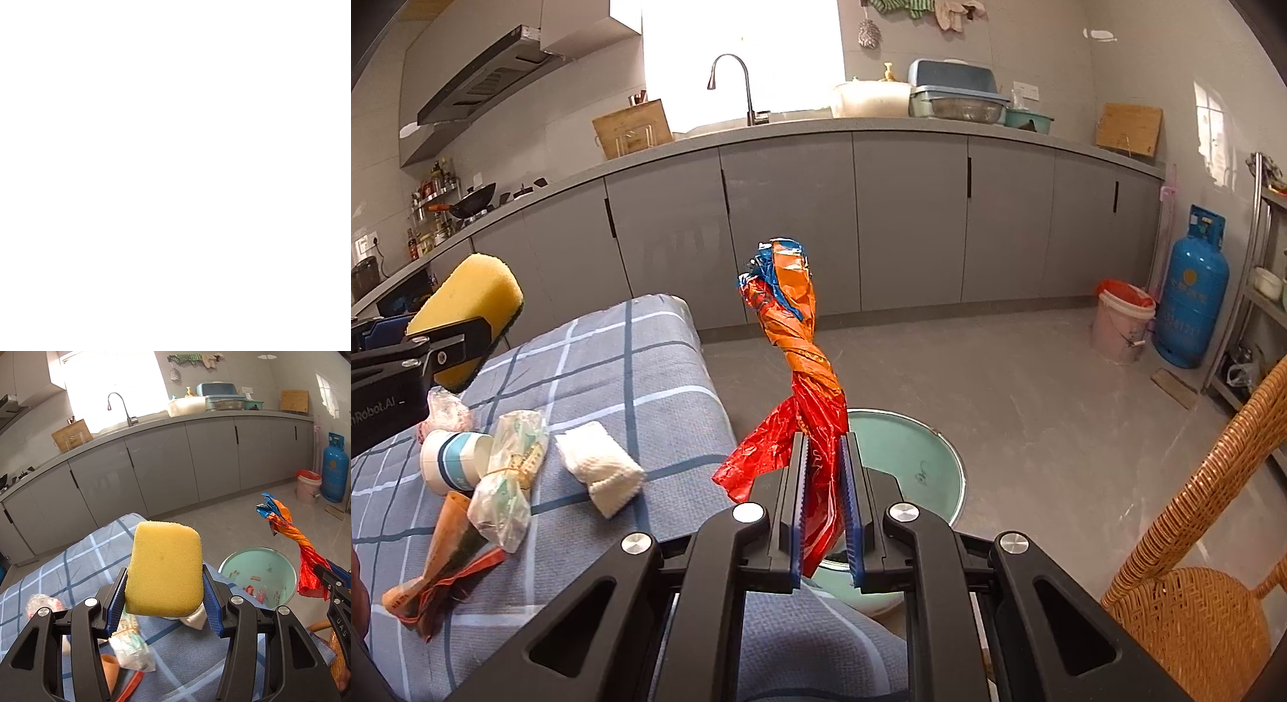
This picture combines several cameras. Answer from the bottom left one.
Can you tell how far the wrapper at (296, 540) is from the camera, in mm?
Around 173 mm.
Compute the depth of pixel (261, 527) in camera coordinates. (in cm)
Its depth is about 108.7 cm.
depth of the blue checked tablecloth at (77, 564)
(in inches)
That's 15.1 in.
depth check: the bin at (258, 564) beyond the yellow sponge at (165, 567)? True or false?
True
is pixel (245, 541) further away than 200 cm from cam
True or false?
False
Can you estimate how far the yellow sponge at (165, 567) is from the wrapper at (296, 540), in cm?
Around 17.7 cm.
